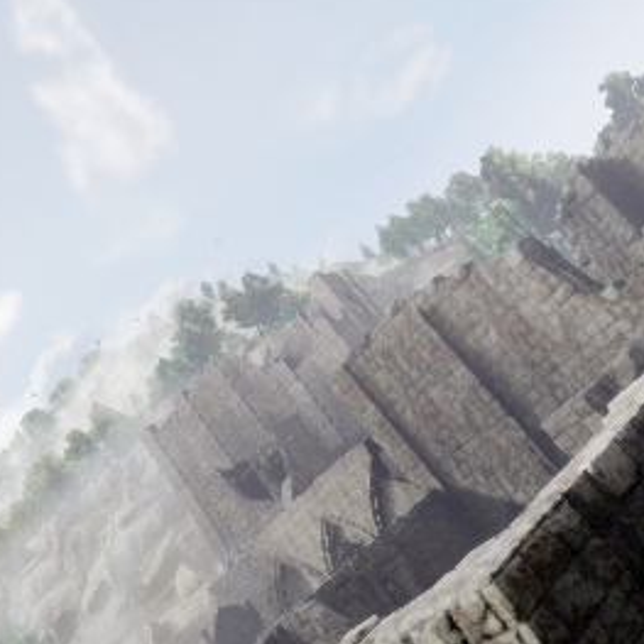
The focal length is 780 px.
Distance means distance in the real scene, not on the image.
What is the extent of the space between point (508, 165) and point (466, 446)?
145 ft

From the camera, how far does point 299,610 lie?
2636 centimetres

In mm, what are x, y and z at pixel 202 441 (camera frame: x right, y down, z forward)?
(-10182, 9391, 66293)

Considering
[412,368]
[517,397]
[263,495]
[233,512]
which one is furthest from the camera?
[263,495]

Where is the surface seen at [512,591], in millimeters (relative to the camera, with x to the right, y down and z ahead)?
(1377, 1949, 6648)

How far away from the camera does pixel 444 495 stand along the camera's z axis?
1341 inches

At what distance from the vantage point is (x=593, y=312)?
27.6 meters

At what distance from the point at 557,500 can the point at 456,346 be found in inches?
949

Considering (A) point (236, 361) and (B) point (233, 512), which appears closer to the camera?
(B) point (233, 512)

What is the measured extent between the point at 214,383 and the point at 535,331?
39753 millimetres

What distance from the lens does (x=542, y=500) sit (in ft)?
27.6

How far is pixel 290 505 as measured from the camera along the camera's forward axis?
40755 mm

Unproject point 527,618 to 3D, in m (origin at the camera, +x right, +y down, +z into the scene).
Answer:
(1.46, 2.11, 6.57)

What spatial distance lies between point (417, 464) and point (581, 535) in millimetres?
27333

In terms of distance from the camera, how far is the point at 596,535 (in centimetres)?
742

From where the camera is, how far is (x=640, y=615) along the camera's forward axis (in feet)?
23.4

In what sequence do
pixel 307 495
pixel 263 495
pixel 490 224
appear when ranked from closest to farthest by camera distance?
pixel 307 495 → pixel 263 495 → pixel 490 224

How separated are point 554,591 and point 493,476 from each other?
26374mm

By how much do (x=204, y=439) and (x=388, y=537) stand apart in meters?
36.8

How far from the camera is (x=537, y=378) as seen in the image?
1173 inches

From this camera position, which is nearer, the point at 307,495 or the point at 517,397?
the point at 517,397

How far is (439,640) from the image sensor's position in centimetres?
718

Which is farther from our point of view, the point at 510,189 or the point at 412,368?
the point at 510,189
